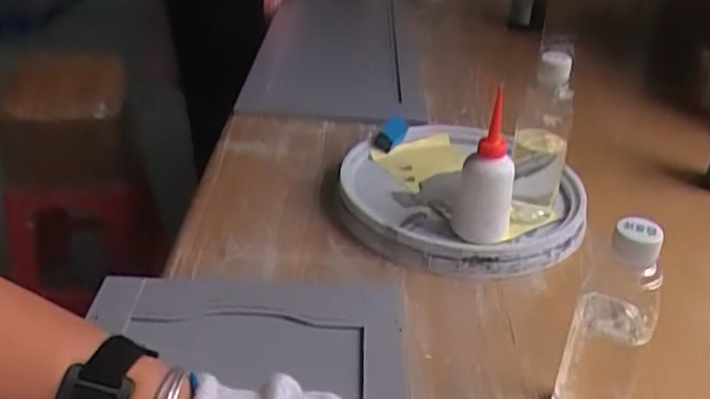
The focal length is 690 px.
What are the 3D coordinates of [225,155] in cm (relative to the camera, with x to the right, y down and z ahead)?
(-18.6, -6.4, 99.2)

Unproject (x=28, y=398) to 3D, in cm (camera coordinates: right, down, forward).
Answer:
(-17.2, 10.5, 36.5)

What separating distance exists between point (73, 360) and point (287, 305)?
0.319 meters

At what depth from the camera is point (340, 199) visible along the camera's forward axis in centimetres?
81.4

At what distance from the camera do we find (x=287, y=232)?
0.855 meters

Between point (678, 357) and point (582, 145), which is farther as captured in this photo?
point (582, 145)

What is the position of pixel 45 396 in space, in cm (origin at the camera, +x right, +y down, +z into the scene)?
(-16.3, 10.4, 36.5)

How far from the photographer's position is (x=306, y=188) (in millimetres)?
917

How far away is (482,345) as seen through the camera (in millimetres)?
642

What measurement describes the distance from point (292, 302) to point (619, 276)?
312mm

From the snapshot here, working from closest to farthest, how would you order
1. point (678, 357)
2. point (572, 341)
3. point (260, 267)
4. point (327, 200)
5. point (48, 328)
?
point (48, 328) → point (572, 341) → point (678, 357) → point (260, 267) → point (327, 200)

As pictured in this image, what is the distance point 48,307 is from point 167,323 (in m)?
0.313

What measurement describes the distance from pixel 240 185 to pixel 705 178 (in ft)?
2.112

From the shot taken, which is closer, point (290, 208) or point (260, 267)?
point (260, 267)

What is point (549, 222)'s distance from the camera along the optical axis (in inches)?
31.70

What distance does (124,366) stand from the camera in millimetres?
372

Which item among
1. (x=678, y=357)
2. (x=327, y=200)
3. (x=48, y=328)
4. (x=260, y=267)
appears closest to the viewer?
(x=48, y=328)

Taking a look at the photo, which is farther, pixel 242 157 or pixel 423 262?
pixel 242 157

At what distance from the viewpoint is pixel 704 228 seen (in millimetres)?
937

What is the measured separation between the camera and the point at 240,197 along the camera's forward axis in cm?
102.0

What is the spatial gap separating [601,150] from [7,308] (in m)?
0.735

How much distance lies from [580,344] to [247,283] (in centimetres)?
32.4

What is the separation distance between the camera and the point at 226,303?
67.7 cm
